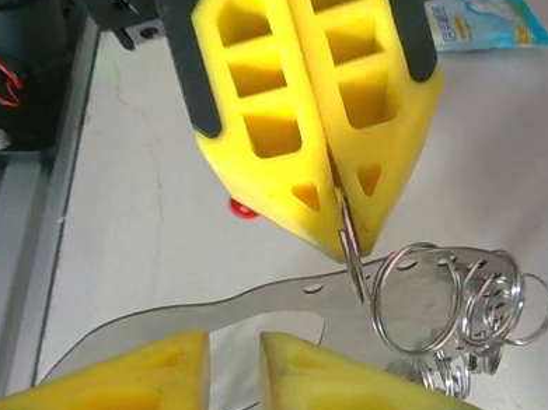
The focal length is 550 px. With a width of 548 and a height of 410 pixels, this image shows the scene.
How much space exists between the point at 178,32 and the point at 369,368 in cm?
7.2

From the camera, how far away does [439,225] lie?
336mm

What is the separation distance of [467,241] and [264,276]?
12.1 cm

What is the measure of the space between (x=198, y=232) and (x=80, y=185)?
8.1 cm

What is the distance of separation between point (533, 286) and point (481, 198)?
0.06m

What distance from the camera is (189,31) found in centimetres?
10.9

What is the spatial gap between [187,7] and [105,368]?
7.1 centimetres

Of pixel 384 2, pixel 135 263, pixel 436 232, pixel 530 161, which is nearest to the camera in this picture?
pixel 384 2

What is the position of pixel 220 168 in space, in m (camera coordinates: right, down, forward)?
(-0.011, -0.007, 0.111)

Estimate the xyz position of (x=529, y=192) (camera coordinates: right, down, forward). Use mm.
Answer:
(160, -9, 359)

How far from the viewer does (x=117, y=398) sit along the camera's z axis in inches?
2.85

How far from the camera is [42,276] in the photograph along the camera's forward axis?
29.1 cm

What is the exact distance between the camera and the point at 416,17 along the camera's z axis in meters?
0.11

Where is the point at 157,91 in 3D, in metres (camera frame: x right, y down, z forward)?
(-0.084, -0.082, 0.388)

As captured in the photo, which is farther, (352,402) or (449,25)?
(449,25)

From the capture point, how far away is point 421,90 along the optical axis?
0.11 metres

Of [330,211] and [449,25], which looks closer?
[330,211]

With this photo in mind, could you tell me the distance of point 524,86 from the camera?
42.5 centimetres

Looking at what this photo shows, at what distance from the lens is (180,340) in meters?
0.09

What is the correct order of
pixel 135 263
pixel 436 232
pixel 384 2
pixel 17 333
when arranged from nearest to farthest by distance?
pixel 384 2, pixel 17 333, pixel 135 263, pixel 436 232

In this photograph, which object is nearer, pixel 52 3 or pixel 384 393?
pixel 384 393

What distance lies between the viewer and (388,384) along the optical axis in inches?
2.98

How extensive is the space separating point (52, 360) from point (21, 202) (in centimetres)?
10.4
